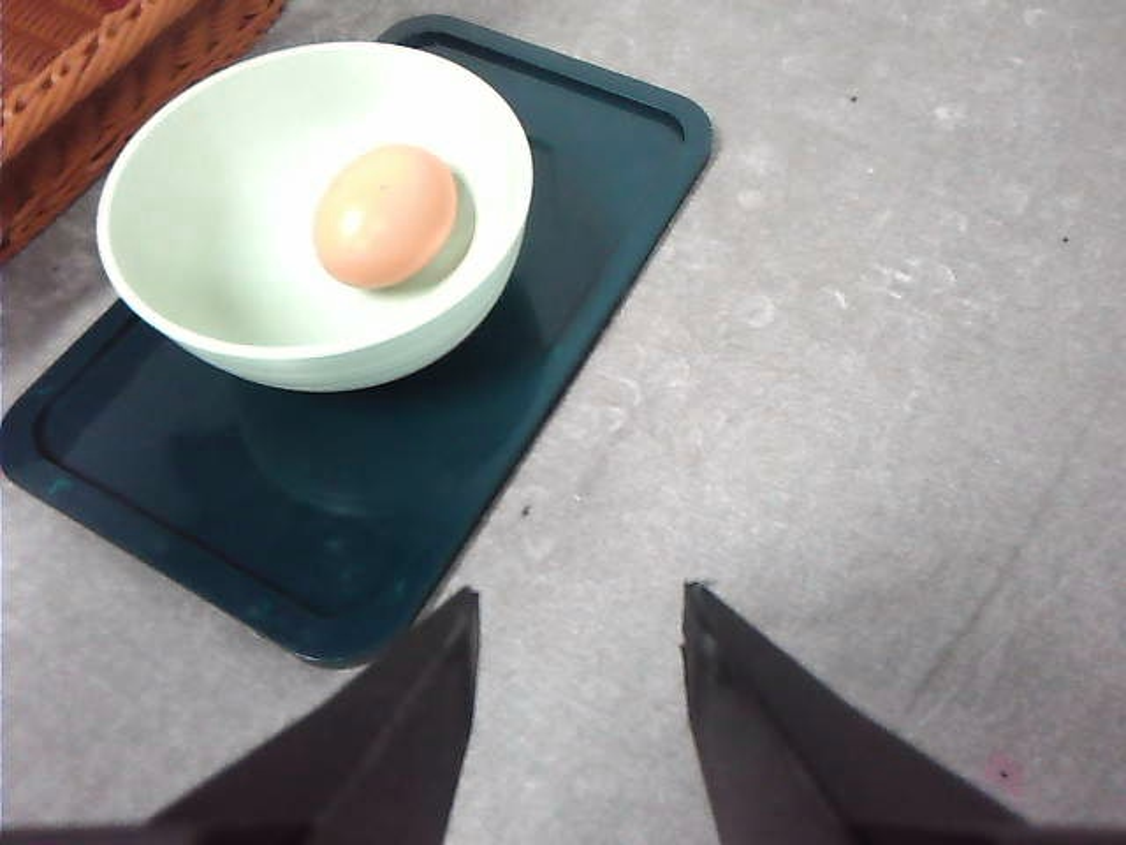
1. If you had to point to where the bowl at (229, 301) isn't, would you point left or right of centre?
right
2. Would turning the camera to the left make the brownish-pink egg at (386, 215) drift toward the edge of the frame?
no
